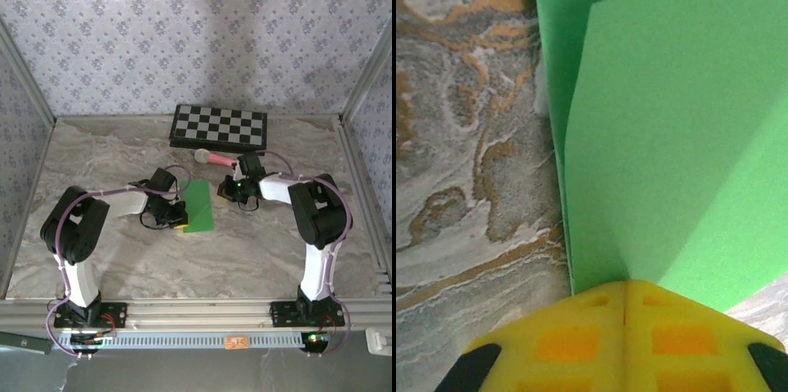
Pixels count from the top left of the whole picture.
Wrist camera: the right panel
Input: The gripper tips — how far from the folded green paper at 721,114?
Output: 5.0 cm
